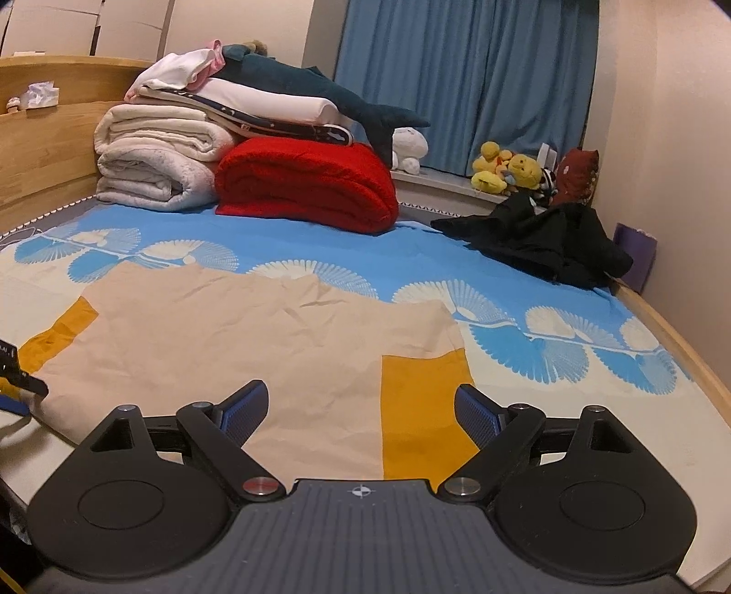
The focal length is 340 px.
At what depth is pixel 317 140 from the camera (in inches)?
39.71

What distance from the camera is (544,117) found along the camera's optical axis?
1779 millimetres

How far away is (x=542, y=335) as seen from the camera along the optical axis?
64.0 centimetres

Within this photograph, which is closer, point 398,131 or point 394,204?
point 394,204

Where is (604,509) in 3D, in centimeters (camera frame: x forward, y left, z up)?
(4.2, -4.4, -3.6)

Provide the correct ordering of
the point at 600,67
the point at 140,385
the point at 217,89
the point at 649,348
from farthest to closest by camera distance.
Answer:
the point at 600,67, the point at 217,89, the point at 649,348, the point at 140,385

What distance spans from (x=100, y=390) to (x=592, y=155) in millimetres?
1826

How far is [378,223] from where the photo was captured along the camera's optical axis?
40.28 inches

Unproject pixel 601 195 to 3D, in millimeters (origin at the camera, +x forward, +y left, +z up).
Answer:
(1287, -1136, 535)

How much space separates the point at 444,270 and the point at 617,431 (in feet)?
2.653

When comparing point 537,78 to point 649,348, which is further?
point 537,78

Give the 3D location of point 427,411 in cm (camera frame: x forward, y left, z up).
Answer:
(35.7, -7.0, -11.3)

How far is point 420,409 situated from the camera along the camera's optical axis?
0.358m

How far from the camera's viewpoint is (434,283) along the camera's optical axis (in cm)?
78.1

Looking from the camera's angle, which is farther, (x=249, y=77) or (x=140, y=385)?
(x=249, y=77)

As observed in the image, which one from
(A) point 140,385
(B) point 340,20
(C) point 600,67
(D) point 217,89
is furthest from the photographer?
(B) point 340,20

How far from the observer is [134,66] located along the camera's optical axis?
0.975 m

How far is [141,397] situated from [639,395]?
2.560 ft

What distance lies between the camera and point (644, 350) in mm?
631

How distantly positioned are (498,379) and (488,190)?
1.182 metres

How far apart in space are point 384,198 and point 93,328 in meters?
0.843

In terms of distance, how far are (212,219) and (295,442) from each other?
0.869m

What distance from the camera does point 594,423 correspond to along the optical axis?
0.244 feet
